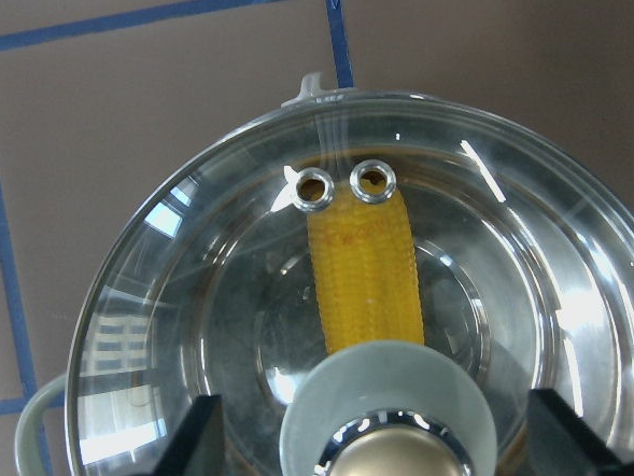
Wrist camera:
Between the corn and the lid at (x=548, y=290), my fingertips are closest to the corn.
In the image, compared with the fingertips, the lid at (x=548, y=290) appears higher.
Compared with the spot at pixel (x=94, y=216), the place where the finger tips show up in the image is lower.
